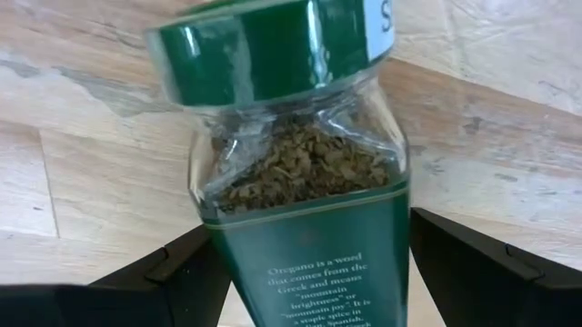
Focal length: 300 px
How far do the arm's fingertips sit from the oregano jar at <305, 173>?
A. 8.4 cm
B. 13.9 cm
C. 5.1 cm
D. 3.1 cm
C

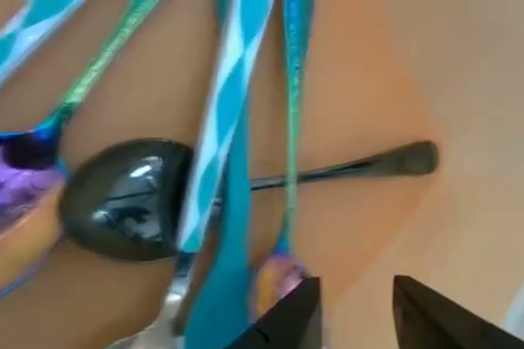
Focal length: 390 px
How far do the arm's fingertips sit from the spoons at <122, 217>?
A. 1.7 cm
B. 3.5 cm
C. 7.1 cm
C

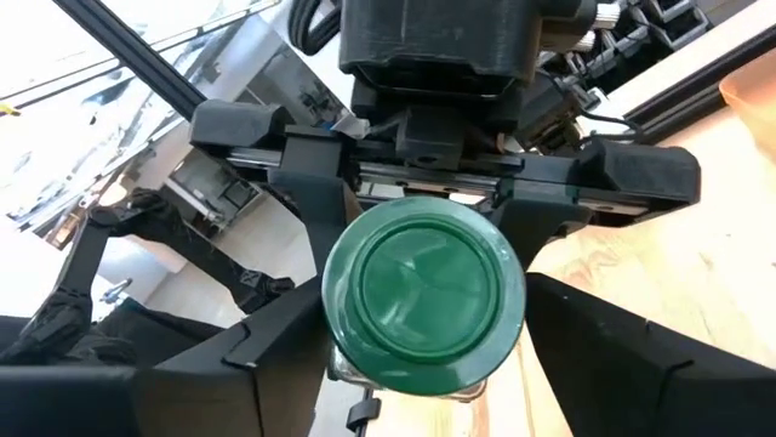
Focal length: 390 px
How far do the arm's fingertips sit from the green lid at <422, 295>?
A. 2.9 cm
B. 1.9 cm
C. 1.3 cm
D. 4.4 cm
A

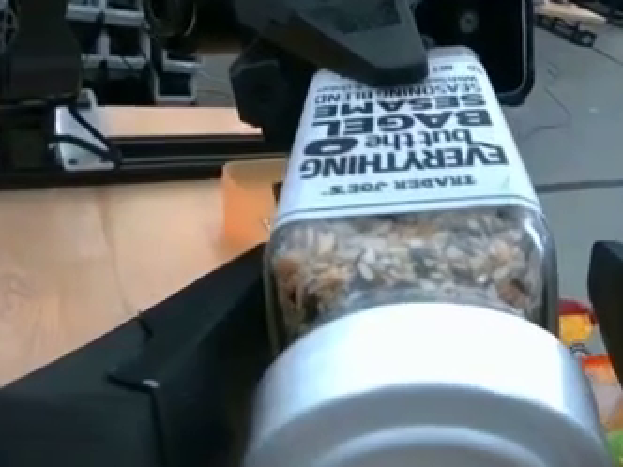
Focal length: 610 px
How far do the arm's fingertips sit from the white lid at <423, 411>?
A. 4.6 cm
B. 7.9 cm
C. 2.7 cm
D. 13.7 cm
A

